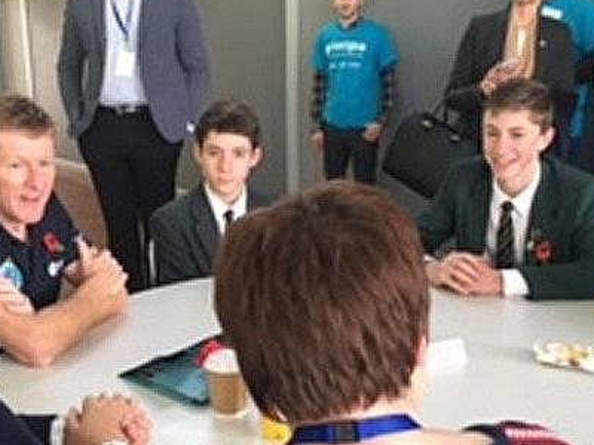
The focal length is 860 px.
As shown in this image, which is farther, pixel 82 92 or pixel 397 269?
pixel 82 92

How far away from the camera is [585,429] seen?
1327 mm

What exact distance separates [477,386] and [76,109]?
8.29 feet

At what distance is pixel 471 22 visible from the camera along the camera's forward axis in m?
3.59

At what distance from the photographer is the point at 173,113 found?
348cm

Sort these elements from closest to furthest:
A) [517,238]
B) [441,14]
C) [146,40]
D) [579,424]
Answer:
[579,424]
[517,238]
[146,40]
[441,14]

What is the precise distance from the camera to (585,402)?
1.42 m

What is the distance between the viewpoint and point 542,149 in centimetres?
230

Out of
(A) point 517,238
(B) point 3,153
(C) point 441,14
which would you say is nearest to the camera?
(B) point 3,153

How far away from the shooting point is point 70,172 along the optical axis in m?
7.84

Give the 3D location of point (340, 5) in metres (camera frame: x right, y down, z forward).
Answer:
(0.23, -1.16, 4.61)

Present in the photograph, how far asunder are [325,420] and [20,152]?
1376 mm

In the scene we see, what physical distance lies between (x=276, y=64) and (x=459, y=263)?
3.88m

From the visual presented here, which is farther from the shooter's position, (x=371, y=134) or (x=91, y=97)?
(x=371, y=134)

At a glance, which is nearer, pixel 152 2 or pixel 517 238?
pixel 517 238

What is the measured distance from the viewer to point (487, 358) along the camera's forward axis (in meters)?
1.61

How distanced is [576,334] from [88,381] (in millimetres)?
982

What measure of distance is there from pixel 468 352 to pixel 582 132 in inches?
93.7

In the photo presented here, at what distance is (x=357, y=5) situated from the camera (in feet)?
15.1

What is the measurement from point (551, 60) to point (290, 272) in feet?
9.47

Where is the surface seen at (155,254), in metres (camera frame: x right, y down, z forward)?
(-0.39, 0.09, 2.36)

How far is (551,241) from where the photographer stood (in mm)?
2209

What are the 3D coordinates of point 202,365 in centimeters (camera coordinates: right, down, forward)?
(-17, 25, 149)
